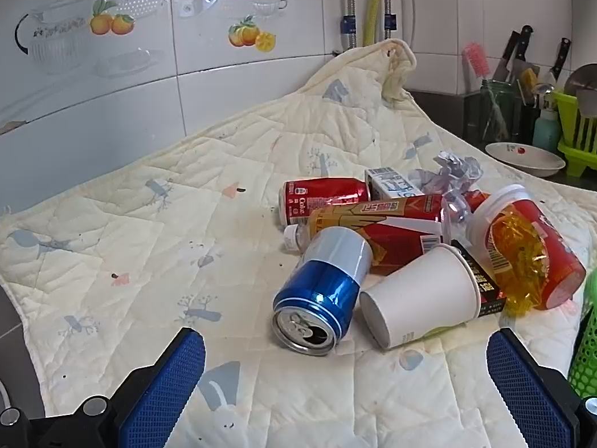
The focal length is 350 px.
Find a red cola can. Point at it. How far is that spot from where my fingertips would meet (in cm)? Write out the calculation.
Where the fingertips would meet: at (344, 324), depth: about 13.1 cm
Red cola can: at (323, 195), depth: about 43.2 cm
Forward = object depth - fingertip depth = 43.2 - 13.1 = 30.1 cm
Right of the fingertips: about -2.6 cm
Down from the fingertips: about -8.0 cm
Straight-line distance = sqrt(forward^2 + right^2 + down^2) = sqrt(30.1^2 + (-2.6)^2 + (-8.0)^2) = 31.3 cm
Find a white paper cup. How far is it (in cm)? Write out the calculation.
Pixel: (423, 298)
Edges: (404, 266), (434, 331)
Size in the image = sqrt((434 - 404)^2 + (331 - 266)^2) = 72 px
Actual size: about 5.9 cm
Distance = focal length * actual size / size in the image = 350 * 5.9 / 72 = 28.7 cm
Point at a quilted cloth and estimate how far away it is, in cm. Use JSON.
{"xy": [286, 435], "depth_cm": 21.4}
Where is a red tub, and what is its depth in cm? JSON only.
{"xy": [560, 257], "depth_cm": 29.1}
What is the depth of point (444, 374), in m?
0.26
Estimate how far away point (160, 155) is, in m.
0.42
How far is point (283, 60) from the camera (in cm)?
57.5
